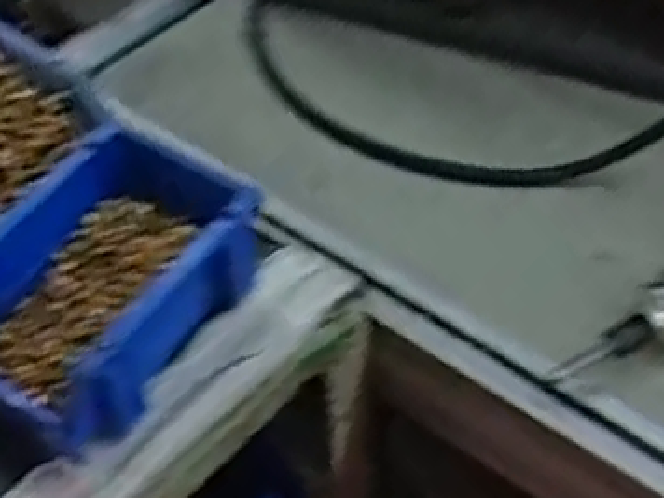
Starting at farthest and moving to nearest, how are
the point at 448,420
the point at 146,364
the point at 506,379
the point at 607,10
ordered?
the point at 607,10 → the point at 448,420 → the point at 506,379 → the point at 146,364

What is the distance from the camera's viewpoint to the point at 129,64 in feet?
2.677

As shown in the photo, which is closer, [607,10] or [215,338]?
[215,338]

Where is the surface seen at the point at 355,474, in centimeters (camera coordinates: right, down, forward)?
(1.7, 16.3, 77.2)

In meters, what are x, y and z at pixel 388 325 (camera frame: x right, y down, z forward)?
(0.034, 0.046, 0.636)

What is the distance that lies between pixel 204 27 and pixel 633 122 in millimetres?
316

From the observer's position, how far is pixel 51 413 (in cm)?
51.6

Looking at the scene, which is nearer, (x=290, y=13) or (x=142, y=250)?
(x=142, y=250)

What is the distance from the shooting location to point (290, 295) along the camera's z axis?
60.9cm

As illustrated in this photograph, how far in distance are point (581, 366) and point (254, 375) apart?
0.186 metres

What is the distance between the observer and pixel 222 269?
0.571 metres

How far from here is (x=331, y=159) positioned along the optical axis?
2.384 ft

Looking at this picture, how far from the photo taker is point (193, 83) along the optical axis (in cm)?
78.9

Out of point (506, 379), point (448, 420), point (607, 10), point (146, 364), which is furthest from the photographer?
point (607, 10)

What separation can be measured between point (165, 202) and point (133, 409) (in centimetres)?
11.8

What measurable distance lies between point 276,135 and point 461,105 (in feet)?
0.538

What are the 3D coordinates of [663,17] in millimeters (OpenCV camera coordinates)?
(241, -168, 772)

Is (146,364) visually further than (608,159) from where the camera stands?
No

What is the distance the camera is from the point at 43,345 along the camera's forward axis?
55.6 centimetres

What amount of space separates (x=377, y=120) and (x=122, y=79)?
0.197 metres

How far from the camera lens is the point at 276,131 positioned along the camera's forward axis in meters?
0.745

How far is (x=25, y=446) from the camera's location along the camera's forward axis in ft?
1.803

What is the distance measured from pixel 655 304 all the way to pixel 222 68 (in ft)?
1.161
